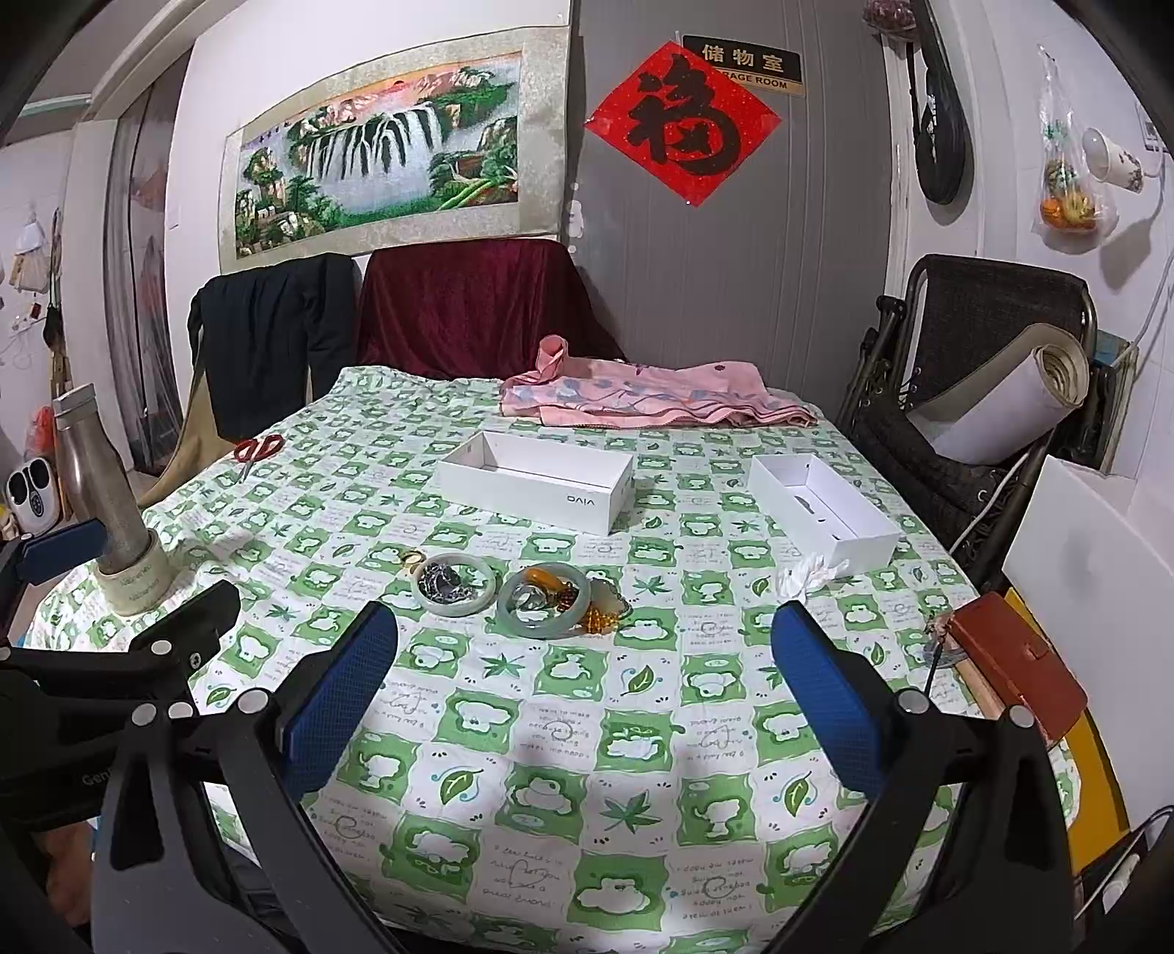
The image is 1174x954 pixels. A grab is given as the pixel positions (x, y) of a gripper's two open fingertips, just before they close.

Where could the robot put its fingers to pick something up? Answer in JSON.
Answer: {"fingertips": [[501, 579], [587, 629]]}

